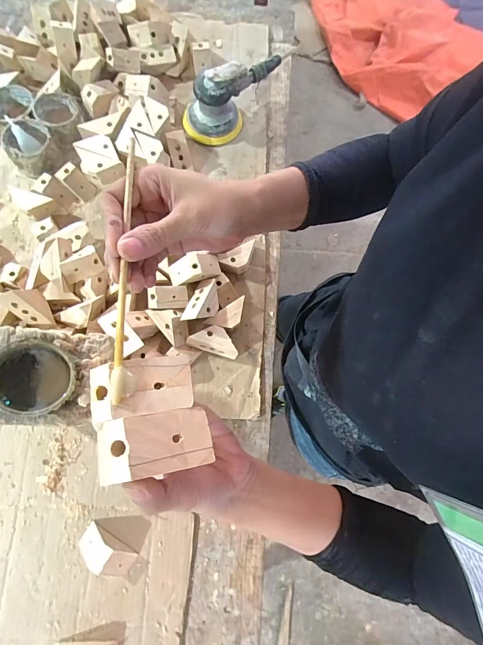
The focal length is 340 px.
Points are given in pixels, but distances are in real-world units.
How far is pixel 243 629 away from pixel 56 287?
1.944 ft

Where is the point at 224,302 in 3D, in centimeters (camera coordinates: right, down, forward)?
(-2.8, -3.2, 58.3)

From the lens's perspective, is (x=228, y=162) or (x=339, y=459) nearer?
(x=339, y=459)

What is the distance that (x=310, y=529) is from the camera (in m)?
0.291

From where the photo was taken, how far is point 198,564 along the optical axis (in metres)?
0.493

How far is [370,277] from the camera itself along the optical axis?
0.266 meters

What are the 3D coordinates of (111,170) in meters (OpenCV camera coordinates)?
(-0.224, -0.259, 0.589)

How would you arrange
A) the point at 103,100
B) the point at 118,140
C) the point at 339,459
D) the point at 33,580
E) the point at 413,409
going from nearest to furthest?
1. the point at 413,409
2. the point at 339,459
3. the point at 33,580
4. the point at 118,140
5. the point at 103,100

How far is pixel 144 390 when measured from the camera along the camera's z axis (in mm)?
209

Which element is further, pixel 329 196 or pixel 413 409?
pixel 329 196

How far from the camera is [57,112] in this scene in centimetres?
67.7

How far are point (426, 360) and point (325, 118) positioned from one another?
197.1 centimetres

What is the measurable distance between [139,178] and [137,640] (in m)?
0.604

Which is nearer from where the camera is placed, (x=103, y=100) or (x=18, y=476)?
(x=18, y=476)

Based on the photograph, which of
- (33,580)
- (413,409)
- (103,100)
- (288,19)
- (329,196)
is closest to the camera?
(413,409)

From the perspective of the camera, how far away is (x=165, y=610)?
480mm

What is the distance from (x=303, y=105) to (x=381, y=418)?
1.988m

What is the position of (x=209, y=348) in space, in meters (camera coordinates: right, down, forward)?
(-0.052, 0.044, 0.555)

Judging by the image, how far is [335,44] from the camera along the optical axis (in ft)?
6.554

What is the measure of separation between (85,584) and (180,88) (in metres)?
0.908

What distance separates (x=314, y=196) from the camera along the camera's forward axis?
1.109 feet

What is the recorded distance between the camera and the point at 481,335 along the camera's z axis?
0.199 m

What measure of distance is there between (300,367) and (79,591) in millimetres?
457
